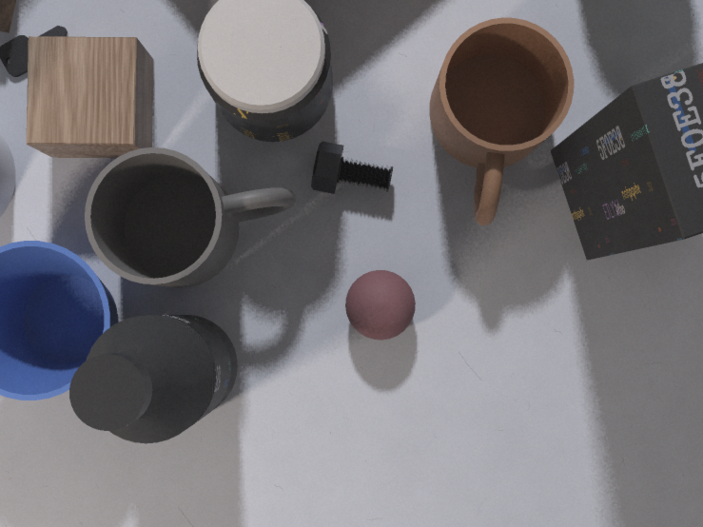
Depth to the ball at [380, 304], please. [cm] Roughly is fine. About 67 centimetres.
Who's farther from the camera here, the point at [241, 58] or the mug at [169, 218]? It's the mug at [169, 218].
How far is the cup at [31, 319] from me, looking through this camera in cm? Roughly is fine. 70 centimetres from the camera.
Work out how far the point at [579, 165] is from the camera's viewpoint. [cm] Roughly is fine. About 65 centimetres from the camera.
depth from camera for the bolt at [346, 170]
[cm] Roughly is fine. The depth is 69 centimetres.
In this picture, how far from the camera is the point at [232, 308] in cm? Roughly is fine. Depth: 71 centimetres.
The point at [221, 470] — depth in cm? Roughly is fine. Close to 70 centimetres.
